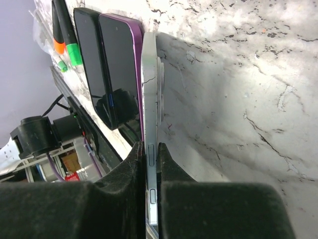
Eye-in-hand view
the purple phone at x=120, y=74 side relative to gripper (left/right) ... Left.
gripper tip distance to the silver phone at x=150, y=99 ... 6cm.
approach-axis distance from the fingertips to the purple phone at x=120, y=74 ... 8cm.
